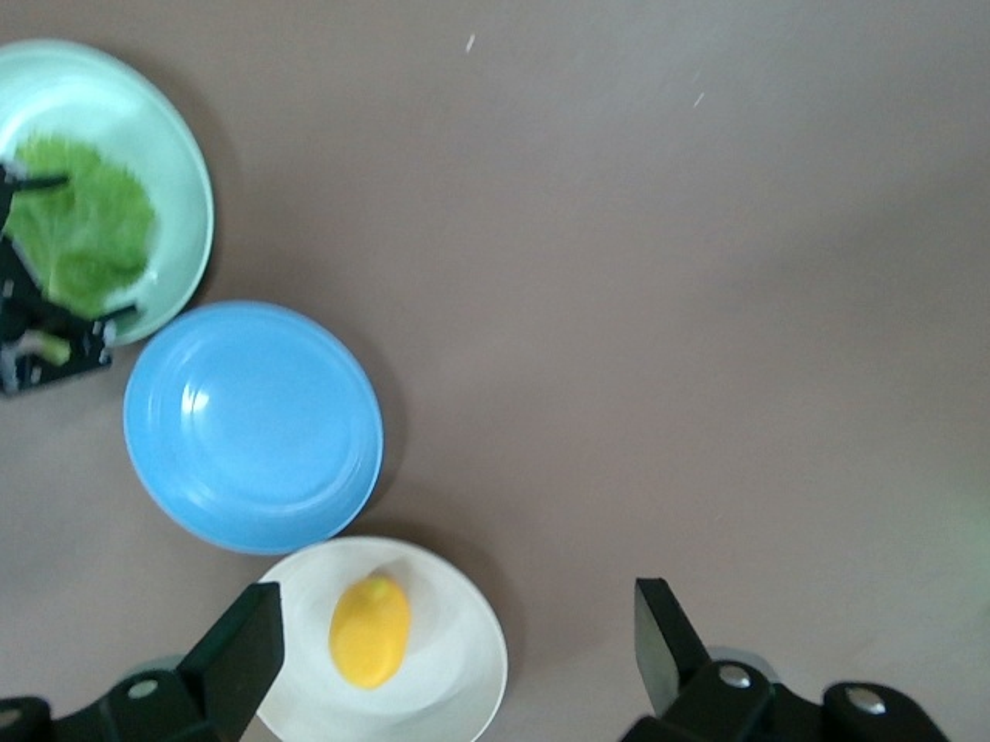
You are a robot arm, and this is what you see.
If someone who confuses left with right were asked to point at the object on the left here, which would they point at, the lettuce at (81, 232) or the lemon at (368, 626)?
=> the lemon
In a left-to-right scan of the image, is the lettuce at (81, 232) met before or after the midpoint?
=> before
